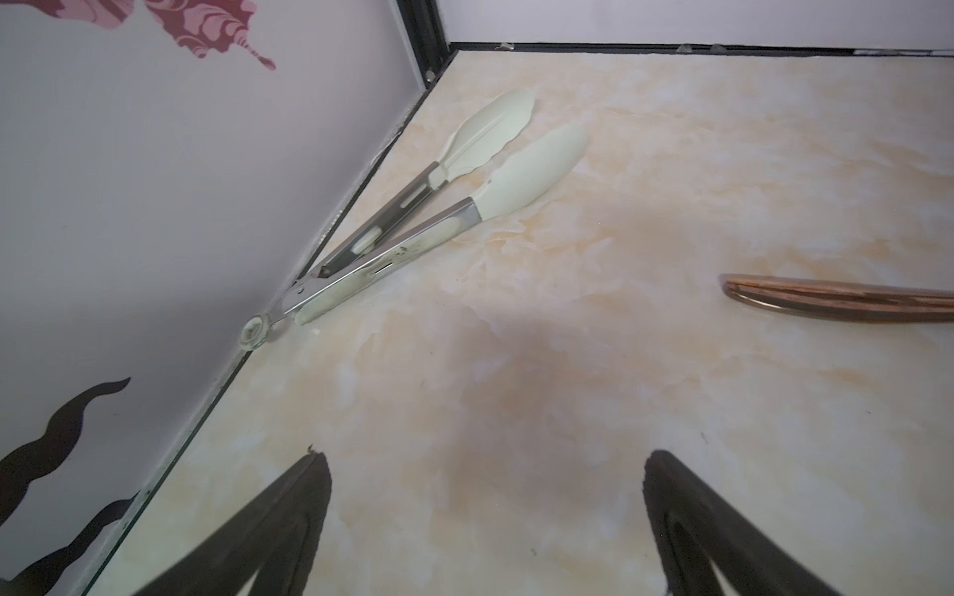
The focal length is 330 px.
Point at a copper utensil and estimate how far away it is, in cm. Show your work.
Pixel: (836, 299)
Edge pixels: (835, 319), (838, 281)
Apparent size = √((838 - 835)² + (319 - 281)²) = 38 px
Real size ≈ 1.9 cm
Depth = focal length · real size / apparent size = 330 · 1.9 / 38 = 16.5 cm
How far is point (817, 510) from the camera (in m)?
0.13
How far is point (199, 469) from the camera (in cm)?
19.1
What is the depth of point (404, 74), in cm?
38.2
